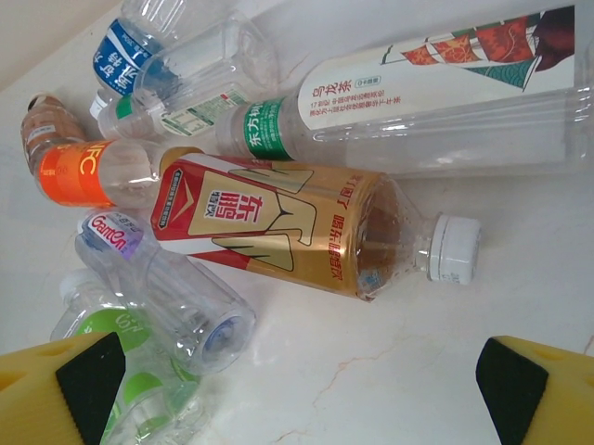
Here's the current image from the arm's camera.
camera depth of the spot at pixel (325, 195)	17.0 centimeters
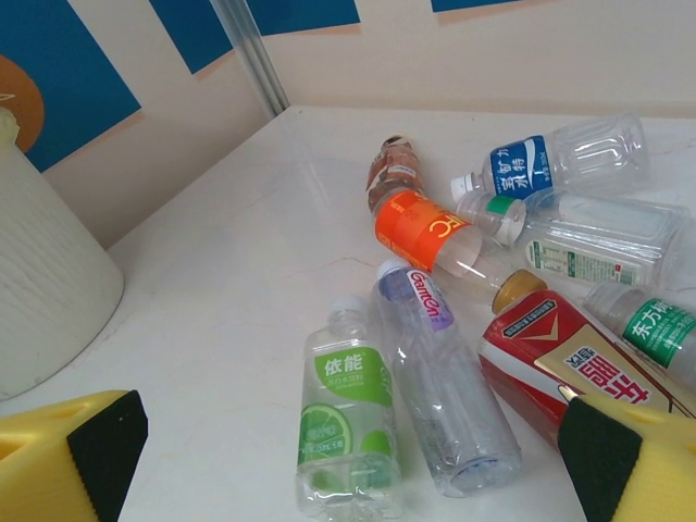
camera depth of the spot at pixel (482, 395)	25.0 centimeters
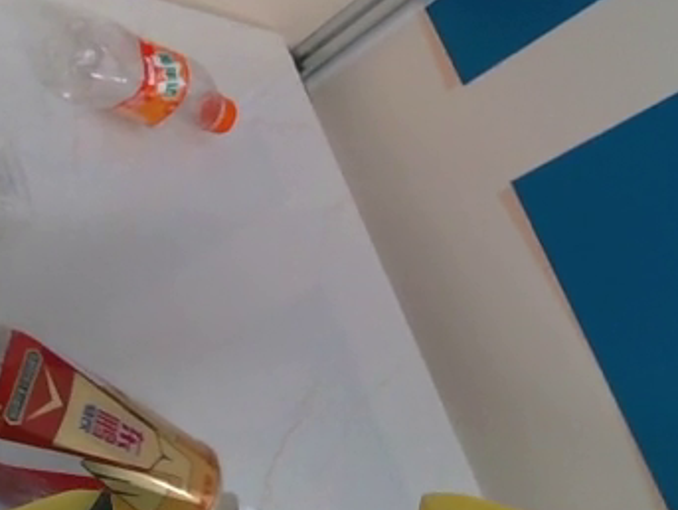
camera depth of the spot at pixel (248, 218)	63.3 centimeters
